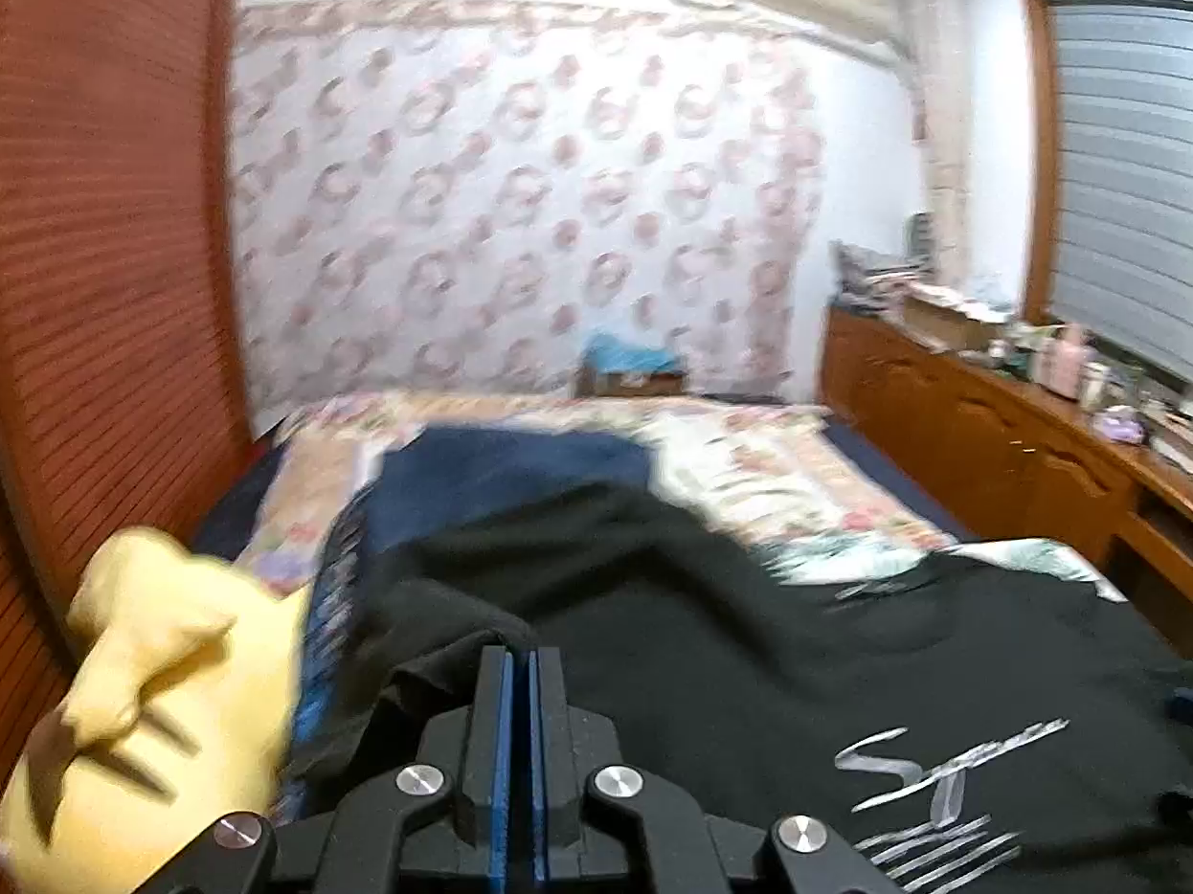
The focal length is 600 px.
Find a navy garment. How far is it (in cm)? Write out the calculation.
Pixel: (459, 476)
Edge pixels: (367, 500), (620, 437)
Size in pixels = √((620 − 367)² + (500 − 437)²) = 261 px
Actual size ≈ 15.0 cm
Depth = focal length × actual size ÷ size in pixels = 600 × 15.0 ÷ 261 = 34.5 cm
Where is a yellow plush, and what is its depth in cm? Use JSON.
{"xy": [171, 726], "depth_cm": 36.8}
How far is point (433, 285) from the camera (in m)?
1.844
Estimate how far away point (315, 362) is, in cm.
190.9
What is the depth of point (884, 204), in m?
1.805
